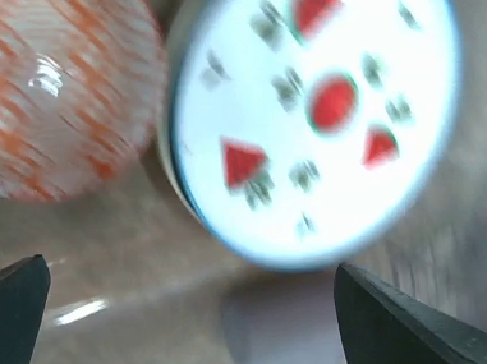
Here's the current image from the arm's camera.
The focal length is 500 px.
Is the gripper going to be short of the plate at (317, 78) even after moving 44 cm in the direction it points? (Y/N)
N
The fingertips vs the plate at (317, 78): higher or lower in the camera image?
lower
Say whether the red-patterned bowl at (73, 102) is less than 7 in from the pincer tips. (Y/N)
Y
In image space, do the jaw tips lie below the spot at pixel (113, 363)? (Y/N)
N
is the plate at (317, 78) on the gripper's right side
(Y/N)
Y
